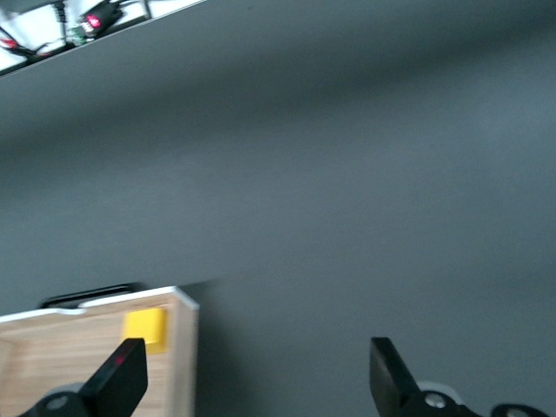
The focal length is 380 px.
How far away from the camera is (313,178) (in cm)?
54.4

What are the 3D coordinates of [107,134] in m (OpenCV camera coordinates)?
(-0.262, -0.114, 0.587)

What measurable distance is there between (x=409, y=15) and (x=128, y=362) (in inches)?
22.07

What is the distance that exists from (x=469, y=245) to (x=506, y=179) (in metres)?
0.101

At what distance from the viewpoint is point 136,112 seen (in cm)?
58.1

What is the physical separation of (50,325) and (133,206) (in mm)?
204

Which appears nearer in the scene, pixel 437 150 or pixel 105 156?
pixel 437 150

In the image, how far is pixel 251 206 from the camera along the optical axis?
555 mm

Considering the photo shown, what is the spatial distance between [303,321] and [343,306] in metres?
0.063

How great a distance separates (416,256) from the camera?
52.8 cm

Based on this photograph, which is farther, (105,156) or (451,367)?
(105,156)

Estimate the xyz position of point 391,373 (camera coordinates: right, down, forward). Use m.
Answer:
(0.036, 0.052, 0.119)

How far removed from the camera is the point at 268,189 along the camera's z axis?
55.2 centimetres

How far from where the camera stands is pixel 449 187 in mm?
522

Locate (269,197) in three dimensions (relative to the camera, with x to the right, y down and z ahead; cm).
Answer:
(-1.2, -1.5, 55.2)

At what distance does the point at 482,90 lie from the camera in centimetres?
51.6

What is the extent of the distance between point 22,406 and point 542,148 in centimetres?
79.6

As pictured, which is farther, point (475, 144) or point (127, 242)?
point (127, 242)

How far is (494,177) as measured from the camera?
0.514 meters

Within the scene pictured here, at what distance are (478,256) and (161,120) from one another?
1.624ft

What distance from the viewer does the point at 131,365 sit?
5.37 inches
